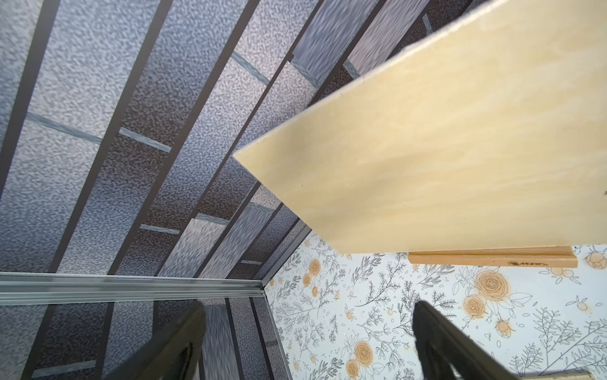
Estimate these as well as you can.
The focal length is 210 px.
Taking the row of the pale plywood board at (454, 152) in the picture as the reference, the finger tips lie below it.
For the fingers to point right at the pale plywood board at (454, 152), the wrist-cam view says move up.
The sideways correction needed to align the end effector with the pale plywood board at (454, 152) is 0.120 m to the right.
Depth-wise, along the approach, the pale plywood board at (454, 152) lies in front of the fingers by 0.105 m.
